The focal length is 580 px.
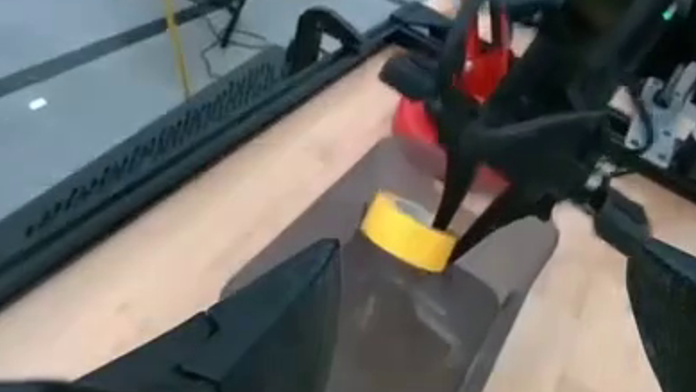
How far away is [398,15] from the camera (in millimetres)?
659

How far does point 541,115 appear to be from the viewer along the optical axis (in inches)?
11.21

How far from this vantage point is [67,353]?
0.34 m

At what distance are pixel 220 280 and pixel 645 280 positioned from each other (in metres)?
0.33

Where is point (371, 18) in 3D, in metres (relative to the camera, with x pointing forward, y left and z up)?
(2.436, -0.103, 0.755)

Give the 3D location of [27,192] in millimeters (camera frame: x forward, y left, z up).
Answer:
(1493, 753, 12)

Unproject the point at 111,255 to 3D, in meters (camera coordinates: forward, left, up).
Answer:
(0.392, 0.147, -0.036)

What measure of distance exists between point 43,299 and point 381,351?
20.1cm

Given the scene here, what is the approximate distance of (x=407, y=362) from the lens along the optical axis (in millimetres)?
376

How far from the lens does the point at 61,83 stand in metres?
1.79

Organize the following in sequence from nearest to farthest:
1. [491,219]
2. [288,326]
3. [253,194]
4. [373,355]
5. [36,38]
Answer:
[288,326], [491,219], [373,355], [253,194], [36,38]

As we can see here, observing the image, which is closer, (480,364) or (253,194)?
(480,364)

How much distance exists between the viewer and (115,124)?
171.0cm

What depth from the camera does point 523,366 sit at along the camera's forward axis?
390 millimetres

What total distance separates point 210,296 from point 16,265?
0.349 ft

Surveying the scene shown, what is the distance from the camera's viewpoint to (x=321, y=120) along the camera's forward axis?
528mm

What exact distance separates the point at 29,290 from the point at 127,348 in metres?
0.07

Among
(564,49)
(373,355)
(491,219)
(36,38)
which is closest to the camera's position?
(564,49)

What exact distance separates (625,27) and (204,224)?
0.30 m

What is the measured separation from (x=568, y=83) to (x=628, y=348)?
0.782ft

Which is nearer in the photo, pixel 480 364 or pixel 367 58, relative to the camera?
pixel 480 364

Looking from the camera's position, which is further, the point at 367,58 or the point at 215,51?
the point at 215,51

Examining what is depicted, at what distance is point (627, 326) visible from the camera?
42.8cm
